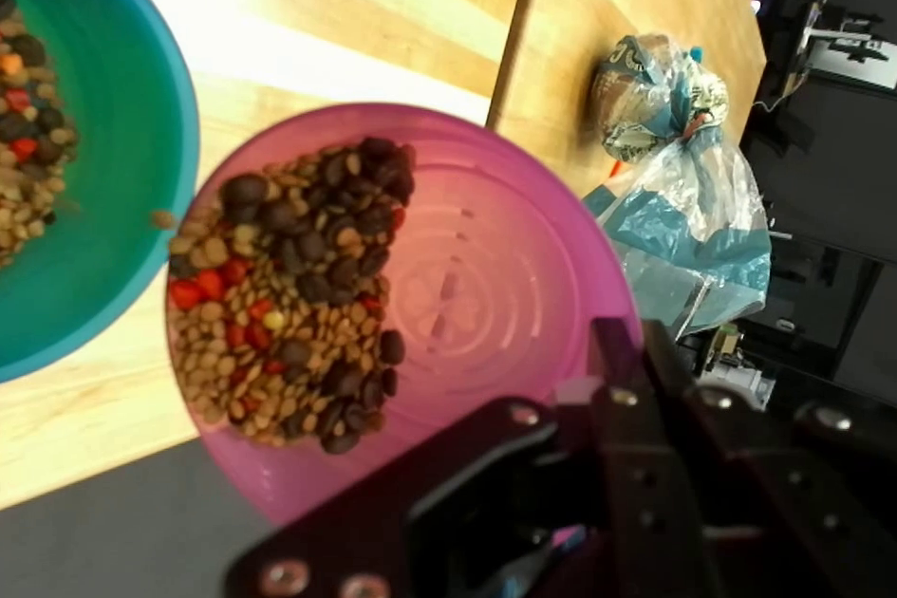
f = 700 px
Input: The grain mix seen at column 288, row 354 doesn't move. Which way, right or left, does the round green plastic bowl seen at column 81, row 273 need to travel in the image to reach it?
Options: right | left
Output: right
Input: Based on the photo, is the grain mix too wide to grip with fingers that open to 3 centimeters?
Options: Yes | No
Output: Yes
